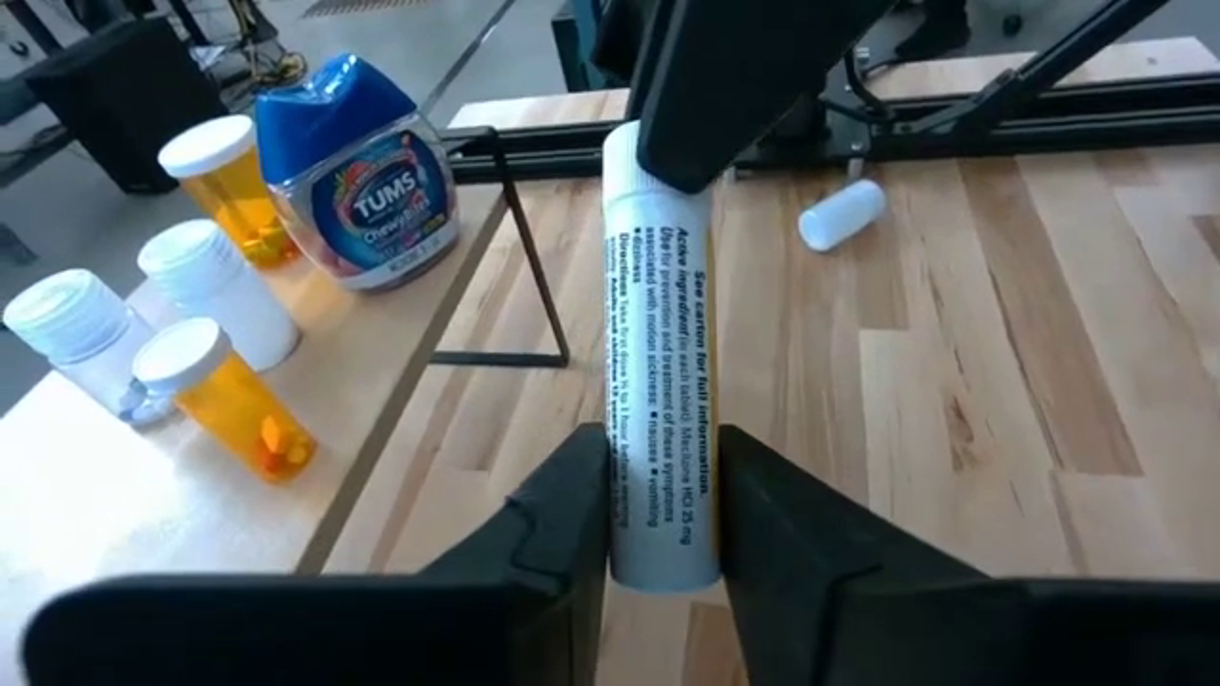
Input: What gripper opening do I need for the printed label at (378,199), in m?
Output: around 0.059 m
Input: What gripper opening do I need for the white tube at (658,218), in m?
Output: around 0.017 m
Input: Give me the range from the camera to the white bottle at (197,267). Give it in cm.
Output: around 23.5 cm
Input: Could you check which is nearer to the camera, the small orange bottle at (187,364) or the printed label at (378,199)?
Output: the small orange bottle
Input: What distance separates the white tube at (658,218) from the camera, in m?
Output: around 0.103 m
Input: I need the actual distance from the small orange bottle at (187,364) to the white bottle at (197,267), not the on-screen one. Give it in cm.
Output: around 7.2 cm
